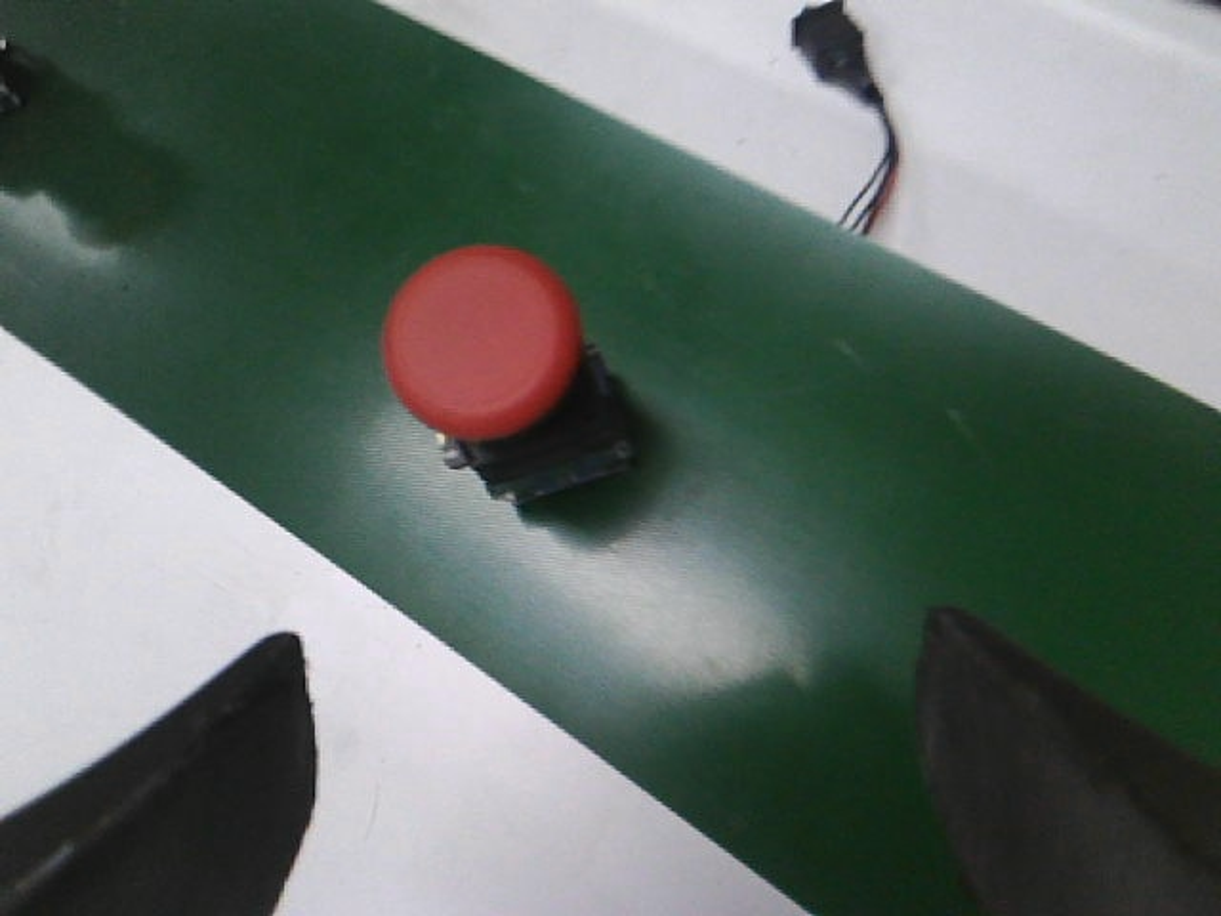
1. Looking at the picture, what's the actual width of the red button?
33 mm
